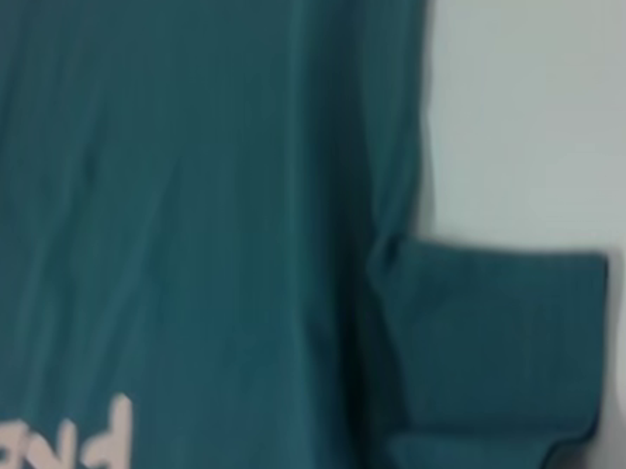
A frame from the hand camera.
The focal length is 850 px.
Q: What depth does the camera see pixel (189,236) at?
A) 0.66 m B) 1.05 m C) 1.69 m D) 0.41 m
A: D)
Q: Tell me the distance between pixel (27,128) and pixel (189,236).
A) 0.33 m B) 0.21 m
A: B)
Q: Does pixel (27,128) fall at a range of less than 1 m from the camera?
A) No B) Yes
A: B)
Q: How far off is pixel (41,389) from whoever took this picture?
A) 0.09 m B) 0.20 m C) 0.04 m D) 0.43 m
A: D)
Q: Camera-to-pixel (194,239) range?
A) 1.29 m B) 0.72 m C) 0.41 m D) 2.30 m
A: C)
